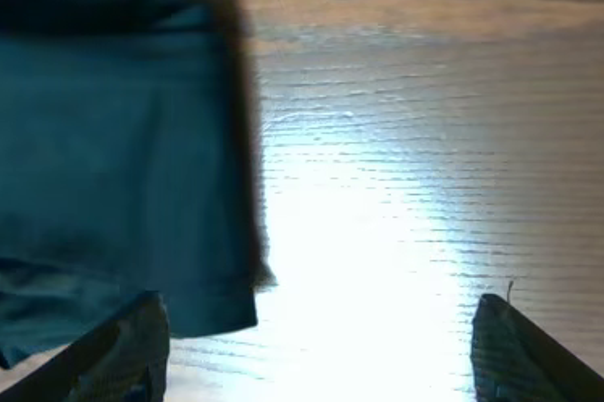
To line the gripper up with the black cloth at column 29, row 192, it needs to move six inches left.
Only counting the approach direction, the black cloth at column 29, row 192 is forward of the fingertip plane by six inches.
